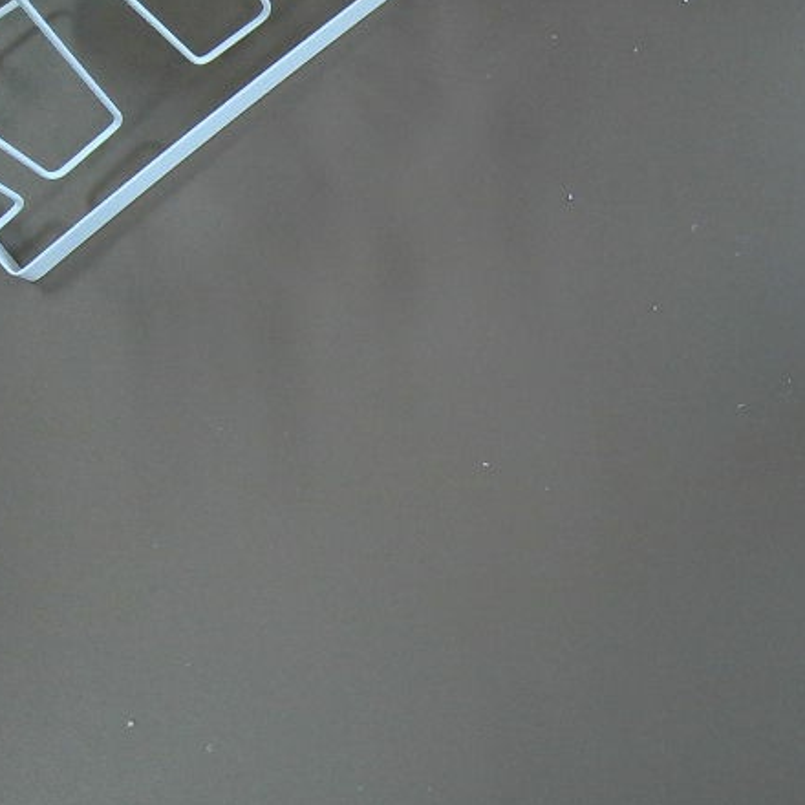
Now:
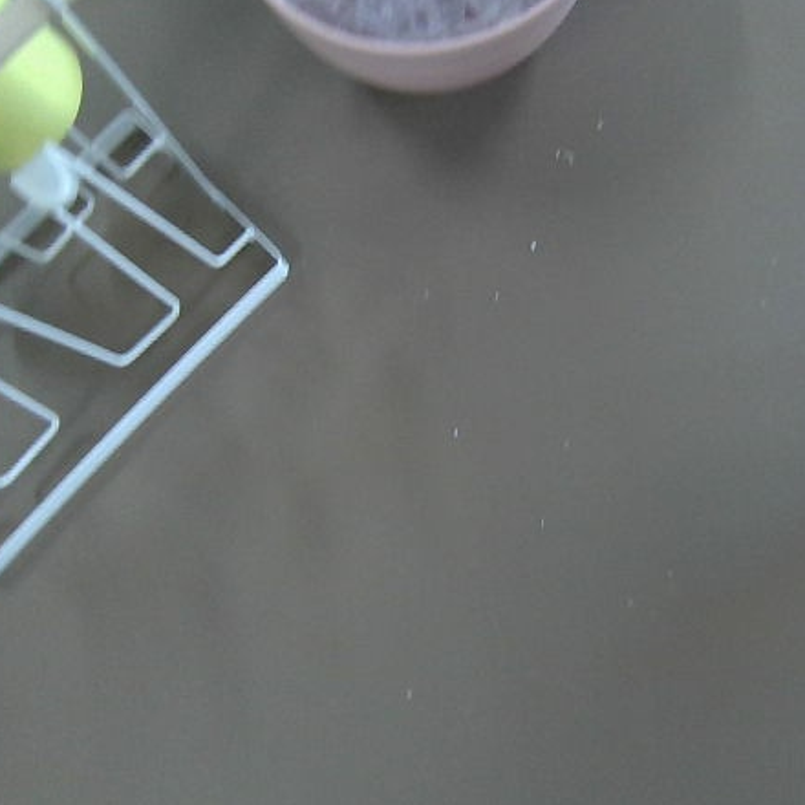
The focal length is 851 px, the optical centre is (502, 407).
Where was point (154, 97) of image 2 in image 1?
out of view
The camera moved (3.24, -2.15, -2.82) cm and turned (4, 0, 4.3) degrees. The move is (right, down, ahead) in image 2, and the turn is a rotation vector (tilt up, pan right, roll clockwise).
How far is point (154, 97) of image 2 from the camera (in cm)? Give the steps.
Same point in image 1: out of view, so can't triangulate
Depth by eye ≈ 44.6 cm
